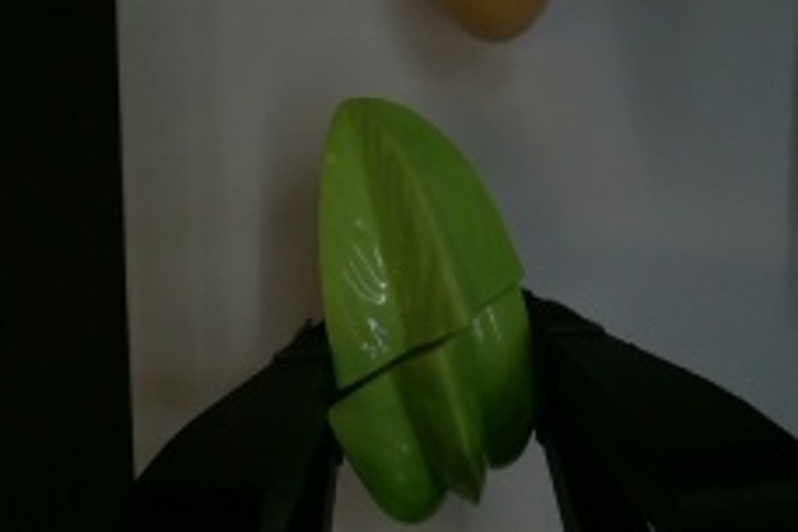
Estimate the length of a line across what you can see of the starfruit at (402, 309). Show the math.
Actual size ≈ 4.0 cm
Edge pixels: (326, 315), (521, 301)
Size in the image = sqrt((521 - 326)^2 + (315 - 301)^2) = 196 px
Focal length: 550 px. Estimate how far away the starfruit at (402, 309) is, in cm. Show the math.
Depth = focal length * actual size / size in the image = 550 * 4.0 / 196 = 11.2 cm
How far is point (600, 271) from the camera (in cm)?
18.2
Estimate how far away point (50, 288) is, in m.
0.165
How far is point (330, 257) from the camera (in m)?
0.108
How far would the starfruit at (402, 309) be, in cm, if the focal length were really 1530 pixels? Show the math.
Depth = focal length * actual size / size in the image = 1530 * 4.0 / 196 = 31.2 cm
